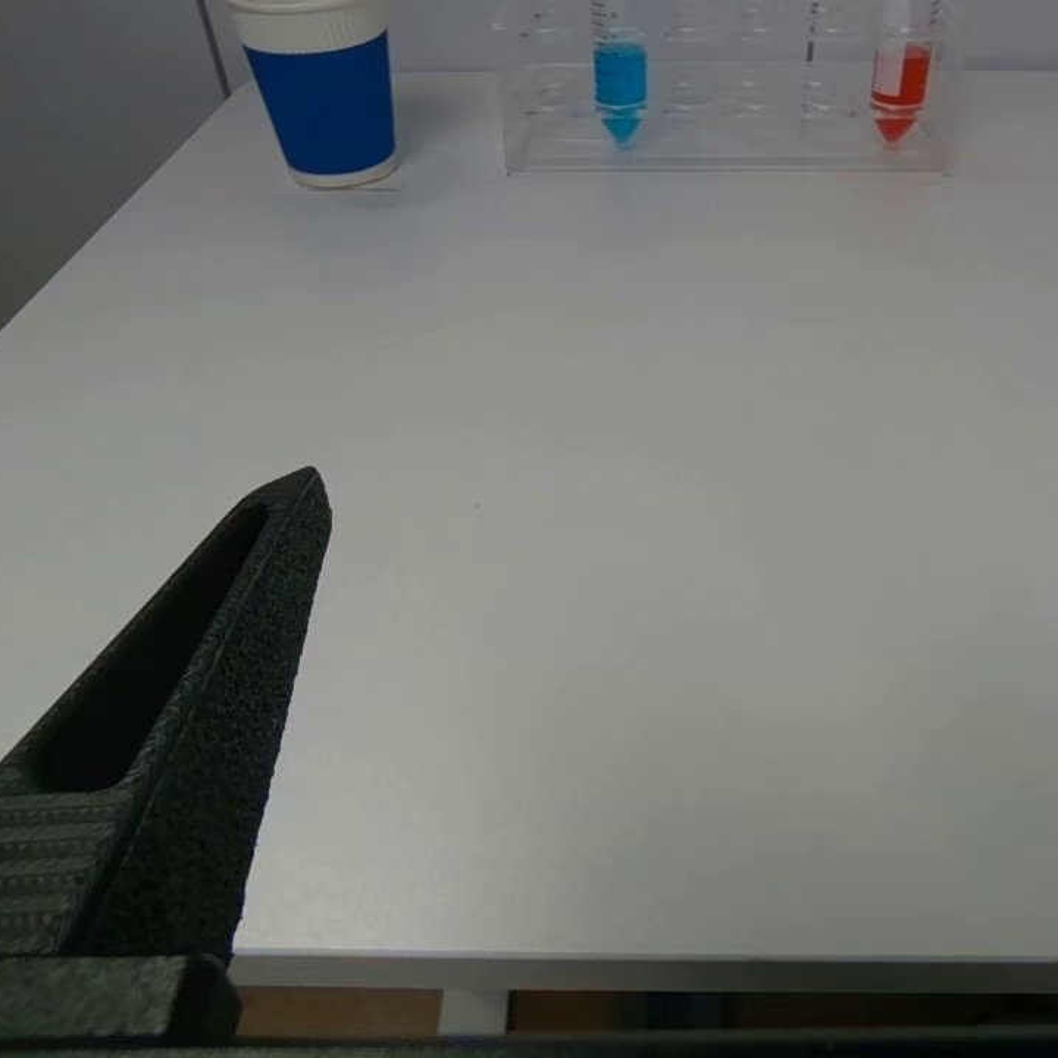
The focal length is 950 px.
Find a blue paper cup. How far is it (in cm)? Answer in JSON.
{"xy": [331, 71], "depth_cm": 47.1}
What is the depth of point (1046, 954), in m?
0.207
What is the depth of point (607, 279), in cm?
43.3
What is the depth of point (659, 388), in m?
0.368
